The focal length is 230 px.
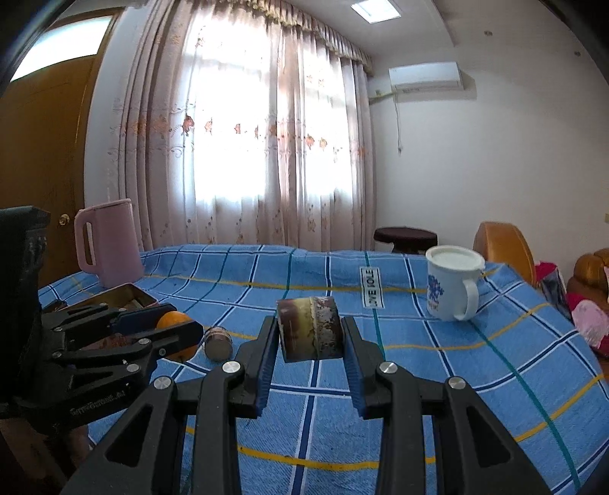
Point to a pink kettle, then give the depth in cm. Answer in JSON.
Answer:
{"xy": [109, 243], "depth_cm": 41.7}

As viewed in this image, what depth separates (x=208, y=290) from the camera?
438mm

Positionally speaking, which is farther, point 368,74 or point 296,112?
point 368,74

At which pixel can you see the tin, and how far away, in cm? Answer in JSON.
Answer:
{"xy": [129, 299], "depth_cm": 35.5}

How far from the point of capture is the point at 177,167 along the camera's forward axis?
3.370ft

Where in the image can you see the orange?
(173, 320)

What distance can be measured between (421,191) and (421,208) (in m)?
0.186

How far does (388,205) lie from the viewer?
243.5 cm

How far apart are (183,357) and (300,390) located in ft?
0.381

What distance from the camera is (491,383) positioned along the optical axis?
0.548 feet

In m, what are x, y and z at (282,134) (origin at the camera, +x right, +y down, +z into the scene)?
(-0.169, -0.872, 1.424)

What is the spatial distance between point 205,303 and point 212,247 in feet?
0.648

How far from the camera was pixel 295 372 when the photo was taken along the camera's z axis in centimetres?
22.9

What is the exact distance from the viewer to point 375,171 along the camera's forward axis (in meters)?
2.417

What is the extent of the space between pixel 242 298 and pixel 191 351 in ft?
0.840

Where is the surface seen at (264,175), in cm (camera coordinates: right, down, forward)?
(-27.8, -57.1, 145.0)

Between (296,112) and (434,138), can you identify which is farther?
(434,138)

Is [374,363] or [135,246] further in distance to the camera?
[135,246]

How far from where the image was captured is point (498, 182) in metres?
1.564

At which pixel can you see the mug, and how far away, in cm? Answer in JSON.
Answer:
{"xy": [451, 283], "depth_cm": 28.4}

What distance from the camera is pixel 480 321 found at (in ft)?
0.891
